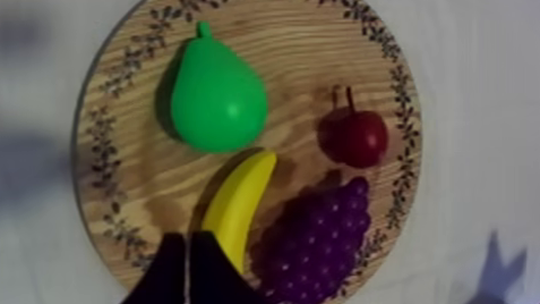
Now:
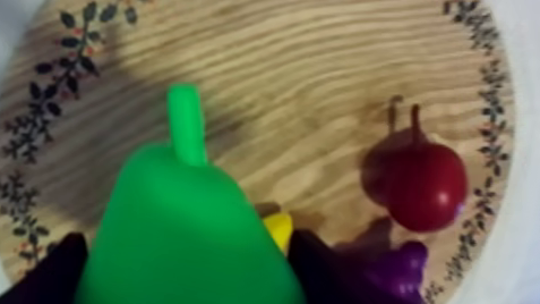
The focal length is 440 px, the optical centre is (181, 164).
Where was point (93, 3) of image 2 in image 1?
[169, 7]
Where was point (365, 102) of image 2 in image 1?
[317, 86]
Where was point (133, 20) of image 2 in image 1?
[189, 20]
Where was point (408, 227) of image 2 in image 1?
[351, 165]
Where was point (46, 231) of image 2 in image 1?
[118, 150]
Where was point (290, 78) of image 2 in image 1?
[272, 66]
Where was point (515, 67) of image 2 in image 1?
[414, 71]
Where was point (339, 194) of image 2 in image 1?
[304, 147]
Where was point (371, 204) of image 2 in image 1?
[326, 158]
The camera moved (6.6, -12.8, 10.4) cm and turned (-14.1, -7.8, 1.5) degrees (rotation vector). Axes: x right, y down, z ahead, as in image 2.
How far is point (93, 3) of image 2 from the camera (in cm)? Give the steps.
Match in image 1: (169, 7)
Lens distortion: too large to triangulate
Depth by eye ≈ 18.0 cm
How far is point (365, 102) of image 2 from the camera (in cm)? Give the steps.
Match in image 1: (317, 86)
Lens distortion: too large to triangulate
Depth by eye ≈ 22.6 cm
